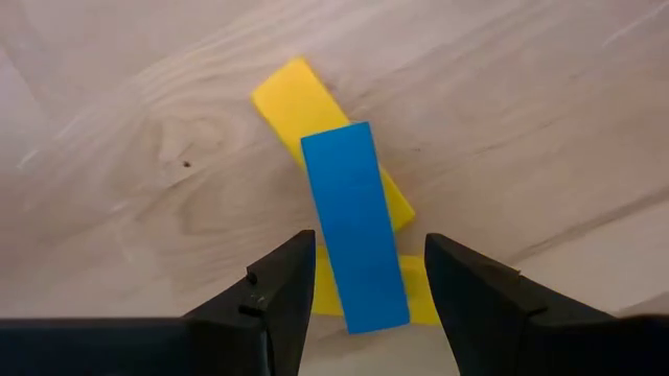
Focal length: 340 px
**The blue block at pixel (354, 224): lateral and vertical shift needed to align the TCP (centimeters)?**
left: 0.4 / up: 0.5

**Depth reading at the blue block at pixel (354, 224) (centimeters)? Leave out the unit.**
11.7

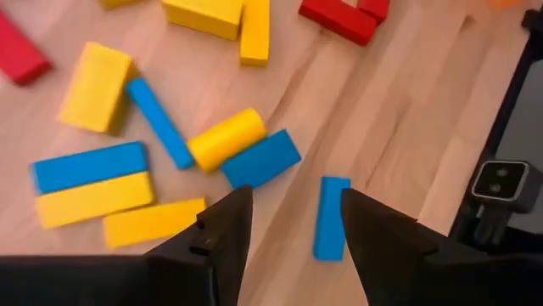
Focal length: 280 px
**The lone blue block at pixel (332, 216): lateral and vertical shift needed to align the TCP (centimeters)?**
right: 4.2 / down: 8.1

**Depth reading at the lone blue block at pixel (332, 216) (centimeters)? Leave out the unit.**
24.9

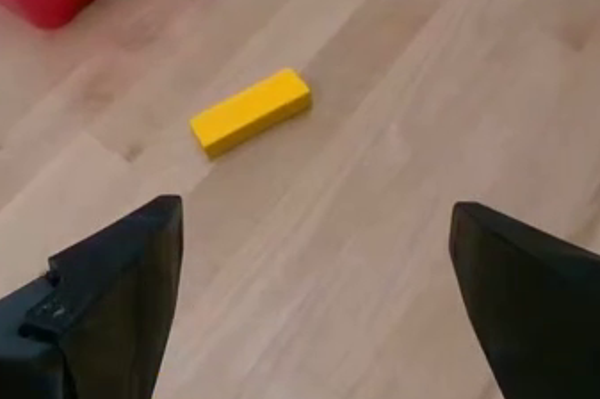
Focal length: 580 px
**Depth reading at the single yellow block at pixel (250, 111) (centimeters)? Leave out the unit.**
35.7

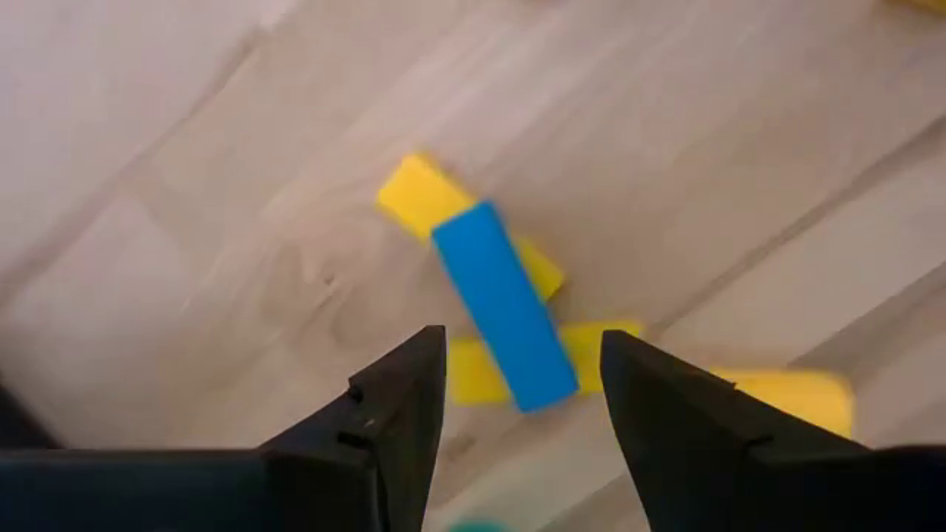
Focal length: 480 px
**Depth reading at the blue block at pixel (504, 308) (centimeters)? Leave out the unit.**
18.1

